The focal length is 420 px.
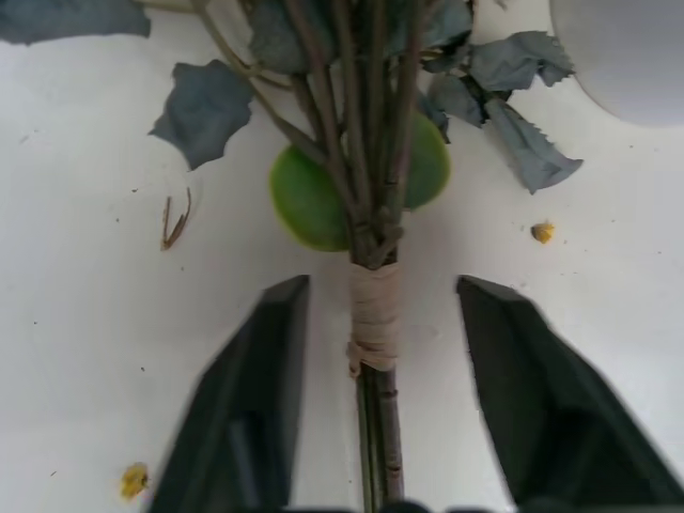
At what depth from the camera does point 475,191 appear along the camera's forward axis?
5.15 inches

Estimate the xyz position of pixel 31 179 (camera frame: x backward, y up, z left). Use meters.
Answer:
(-0.109, 0.021, 0.080)

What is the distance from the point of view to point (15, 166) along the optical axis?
108 mm

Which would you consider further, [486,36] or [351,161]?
[486,36]

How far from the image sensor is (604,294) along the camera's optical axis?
0.14 metres

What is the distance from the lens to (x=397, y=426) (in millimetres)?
115

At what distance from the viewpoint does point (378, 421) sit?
0.11 meters

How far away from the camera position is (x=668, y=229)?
0.15 m

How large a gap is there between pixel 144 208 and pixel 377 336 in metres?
0.07

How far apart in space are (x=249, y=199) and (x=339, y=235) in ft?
0.10

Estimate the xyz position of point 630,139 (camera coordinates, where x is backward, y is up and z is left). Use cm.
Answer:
(-14.3, 4.1, -9.9)

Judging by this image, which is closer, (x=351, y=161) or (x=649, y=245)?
(x=351, y=161)

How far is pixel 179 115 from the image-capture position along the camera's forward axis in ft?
0.37

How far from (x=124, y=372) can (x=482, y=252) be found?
10.8 centimetres

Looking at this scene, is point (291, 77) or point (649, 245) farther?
point (649, 245)

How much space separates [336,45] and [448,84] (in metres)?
0.04

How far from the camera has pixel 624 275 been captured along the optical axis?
0.14 metres

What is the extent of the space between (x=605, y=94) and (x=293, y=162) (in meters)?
0.10

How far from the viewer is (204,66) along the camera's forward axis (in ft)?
0.37

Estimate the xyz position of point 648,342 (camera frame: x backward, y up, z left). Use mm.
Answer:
(-145, -29, -107)

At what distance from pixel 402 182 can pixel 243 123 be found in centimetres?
4.7
